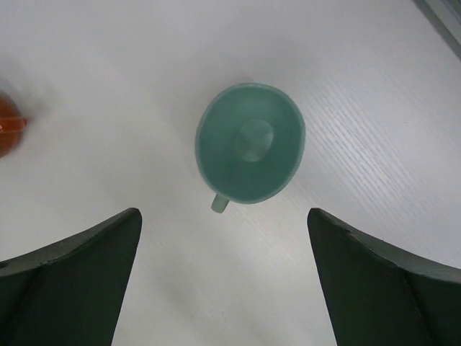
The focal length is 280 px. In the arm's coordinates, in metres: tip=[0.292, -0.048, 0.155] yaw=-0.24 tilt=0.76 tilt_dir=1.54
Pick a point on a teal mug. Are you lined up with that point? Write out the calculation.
Teal mug: at (250, 131)
Going straight down, the gripper lands at: (247, 183)
Gap right in the picture: about -0.002 m
Gap up in the picture: about 0.047 m
Picture right, in the arm's axes = (cos(yaw), sin(yaw)) = (cos(-0.24), sin(-0.24)) = (0.971, -0.238)
Picture up, in the arm's axes = (-sin(yaw), cos(yaw)) = (0.238, 0.971)
Move = gap right * picture right + gap up * picture up = -0.002 * (0.971, -0.238) + 0.047 * (0.238, 0.971) = (0.009, 0.046) m
New position = tip + move = (0.292, -0.048) + (0.009, 0.046) = (0.301, -0.002) m
Distance to move = sqrt(0.009^2 + 0.046^2) = 0.047 m
Lined up (within 0.02 m)? 0.047 >= 0.02, so no
